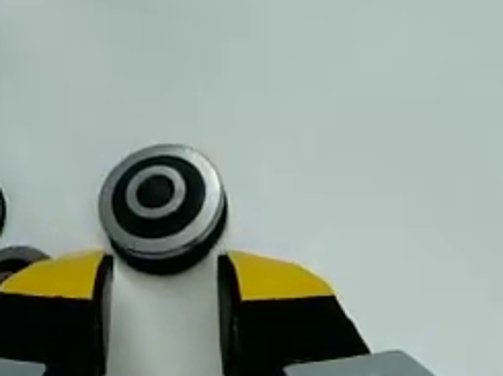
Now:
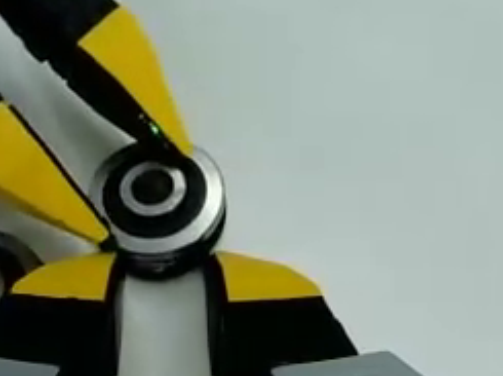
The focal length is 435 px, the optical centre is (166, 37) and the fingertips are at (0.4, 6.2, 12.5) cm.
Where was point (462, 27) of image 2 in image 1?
[447, 1]
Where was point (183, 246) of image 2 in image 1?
[186, 244]
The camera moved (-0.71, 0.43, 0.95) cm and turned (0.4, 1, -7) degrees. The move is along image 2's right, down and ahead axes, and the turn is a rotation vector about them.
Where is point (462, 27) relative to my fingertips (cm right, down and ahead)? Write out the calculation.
Match in image 1: (447, 1)
Lens distortion: too large to triangulate
Depth by eye ≈ 18.5 cm
Right of the camera ≈ 15.2 cm
Down from the camera ≈ -0.5 cm
From the fingertips = (right, down, depth) - fingertips = (15.2, -0.5, 18.5) - (0.4, 6.2, 12.5) = (14.8, -6.7, 6.0) cm
Between the fingers? no
